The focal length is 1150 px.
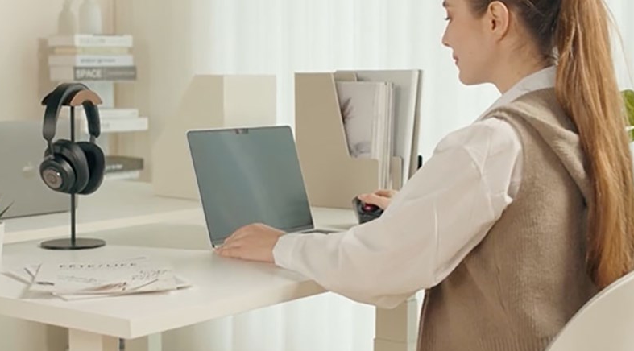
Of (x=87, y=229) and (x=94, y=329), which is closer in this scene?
(x=94, y=329)

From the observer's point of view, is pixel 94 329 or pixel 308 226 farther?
pixel 308 226

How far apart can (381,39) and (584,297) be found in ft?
6.83

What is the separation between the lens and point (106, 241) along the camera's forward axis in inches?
92.5

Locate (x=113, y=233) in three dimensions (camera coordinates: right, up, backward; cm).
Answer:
(-44, -13, -250)

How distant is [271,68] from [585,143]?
7.76ft

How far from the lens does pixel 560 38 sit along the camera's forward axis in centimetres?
176

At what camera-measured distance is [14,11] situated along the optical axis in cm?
404

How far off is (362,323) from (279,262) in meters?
1.94

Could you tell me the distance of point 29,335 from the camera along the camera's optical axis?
414 cm

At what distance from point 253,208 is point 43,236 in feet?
1.53

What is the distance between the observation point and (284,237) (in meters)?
1.94

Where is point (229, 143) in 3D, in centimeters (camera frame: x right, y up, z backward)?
(-17, 6, -220)

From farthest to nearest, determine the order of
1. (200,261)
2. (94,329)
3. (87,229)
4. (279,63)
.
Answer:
(279,63), (87,229), (200,261), (94,329)

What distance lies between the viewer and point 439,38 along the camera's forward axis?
358cm

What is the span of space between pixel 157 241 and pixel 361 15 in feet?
5.29

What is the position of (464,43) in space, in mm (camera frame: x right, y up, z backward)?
(235, 212, -1827)

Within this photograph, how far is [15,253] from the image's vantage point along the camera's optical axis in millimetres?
2146

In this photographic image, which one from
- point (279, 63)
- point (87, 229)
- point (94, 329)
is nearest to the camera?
point (94, 329)

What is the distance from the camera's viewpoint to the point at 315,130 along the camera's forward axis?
2650 millimetres

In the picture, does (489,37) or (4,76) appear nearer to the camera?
(489,37)

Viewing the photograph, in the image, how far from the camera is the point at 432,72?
3.61 meters

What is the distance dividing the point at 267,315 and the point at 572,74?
97.3 inches
